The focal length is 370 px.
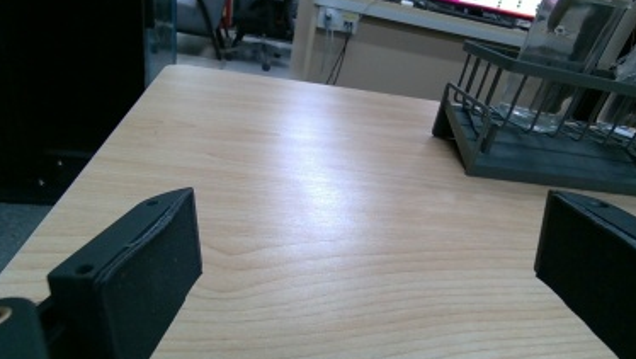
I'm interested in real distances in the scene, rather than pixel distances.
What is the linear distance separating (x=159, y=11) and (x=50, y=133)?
0.579 m

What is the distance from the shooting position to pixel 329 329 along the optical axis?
0.523 ft

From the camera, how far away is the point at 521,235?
0.254 metres

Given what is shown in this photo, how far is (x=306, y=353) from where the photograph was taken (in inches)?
5.83

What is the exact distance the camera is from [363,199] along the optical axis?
26.0cm

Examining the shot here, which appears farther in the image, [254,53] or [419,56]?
[254,53]

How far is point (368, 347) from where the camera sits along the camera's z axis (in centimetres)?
15.4

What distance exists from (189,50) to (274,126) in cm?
323.0

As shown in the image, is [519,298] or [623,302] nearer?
[623,302]

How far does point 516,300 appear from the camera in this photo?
194 millimetres

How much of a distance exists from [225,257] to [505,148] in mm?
282

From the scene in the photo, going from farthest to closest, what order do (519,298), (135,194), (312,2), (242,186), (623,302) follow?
(312,2) > (242,186) > (135,194) > (519,298) > (623,302)

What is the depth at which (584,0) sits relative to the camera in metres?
0.275

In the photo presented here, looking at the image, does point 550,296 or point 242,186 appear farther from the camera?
point 242,186

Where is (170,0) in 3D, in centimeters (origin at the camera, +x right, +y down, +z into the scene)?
(-62.5, -76.1, 159.2)

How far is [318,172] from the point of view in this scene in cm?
28.5

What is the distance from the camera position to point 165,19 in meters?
1.515

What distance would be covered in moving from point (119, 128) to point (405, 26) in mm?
1517

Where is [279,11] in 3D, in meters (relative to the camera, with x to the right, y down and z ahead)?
(-0.306, -1.357, 2.986)

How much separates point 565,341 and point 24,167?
146.7 centimetres

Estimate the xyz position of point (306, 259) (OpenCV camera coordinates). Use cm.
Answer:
(-0.6, 4.3, 19.7)

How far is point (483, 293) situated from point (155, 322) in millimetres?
175

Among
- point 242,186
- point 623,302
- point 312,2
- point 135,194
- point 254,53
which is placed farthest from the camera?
point 254,53
